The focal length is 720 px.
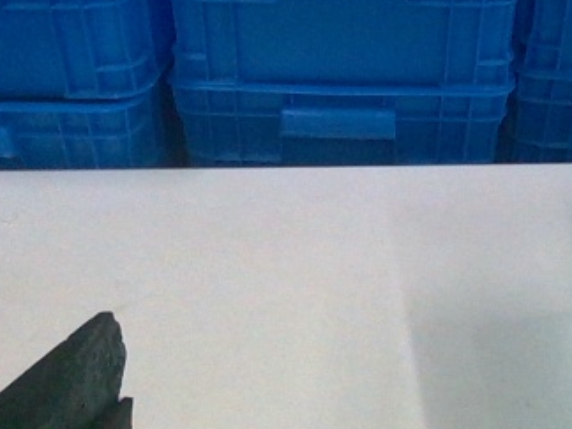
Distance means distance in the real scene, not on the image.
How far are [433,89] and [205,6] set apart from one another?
21.0cm

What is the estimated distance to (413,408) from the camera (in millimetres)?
399

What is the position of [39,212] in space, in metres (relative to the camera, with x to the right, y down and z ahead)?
(-0.190, -0.002, 0.580)

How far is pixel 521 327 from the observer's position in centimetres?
44.2

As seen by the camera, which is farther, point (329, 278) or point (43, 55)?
point (43, 55)

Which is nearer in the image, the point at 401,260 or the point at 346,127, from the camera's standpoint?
the point at 401,260

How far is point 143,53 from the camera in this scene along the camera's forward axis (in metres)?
0.613

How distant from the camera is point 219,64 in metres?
0.632

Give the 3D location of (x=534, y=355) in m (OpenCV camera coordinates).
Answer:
(0.149, 0.085, 0.423)

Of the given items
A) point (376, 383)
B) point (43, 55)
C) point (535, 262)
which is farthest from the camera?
point (43, 55)

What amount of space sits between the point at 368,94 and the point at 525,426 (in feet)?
1.092

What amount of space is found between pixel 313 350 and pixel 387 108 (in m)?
0.270

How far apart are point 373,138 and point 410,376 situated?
274 mm

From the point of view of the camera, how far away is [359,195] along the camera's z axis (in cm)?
57.8

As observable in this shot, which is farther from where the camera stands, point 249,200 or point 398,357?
point 249,200

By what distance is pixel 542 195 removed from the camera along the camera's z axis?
565 millimetres

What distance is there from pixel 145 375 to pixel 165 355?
1.8cm

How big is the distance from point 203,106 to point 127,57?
0.088 meters

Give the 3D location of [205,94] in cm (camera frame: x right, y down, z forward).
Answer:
(-7.1, -10.8, 64.6)

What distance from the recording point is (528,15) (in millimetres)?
632

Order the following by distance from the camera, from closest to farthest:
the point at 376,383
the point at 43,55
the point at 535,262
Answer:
1. the point at 376,383
2. the point at 535,262
3. the point at 43,55

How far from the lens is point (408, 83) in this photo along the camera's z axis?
623 mm

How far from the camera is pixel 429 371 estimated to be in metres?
0.420
